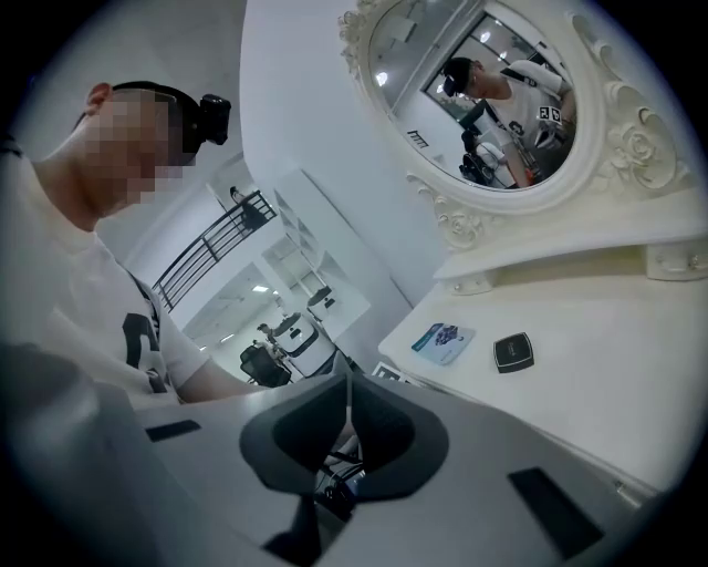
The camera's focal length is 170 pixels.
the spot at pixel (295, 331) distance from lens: 2.24 meters
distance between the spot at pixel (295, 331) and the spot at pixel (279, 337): 0.24 meters
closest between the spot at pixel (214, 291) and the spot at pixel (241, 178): The spot at pixel (214, 291)
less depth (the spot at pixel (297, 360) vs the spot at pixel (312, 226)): The spot at pixel (312, 226)
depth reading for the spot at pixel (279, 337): 2.17 meters
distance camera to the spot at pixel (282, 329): 2.21 meters
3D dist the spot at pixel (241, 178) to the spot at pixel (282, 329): 3.52 meters
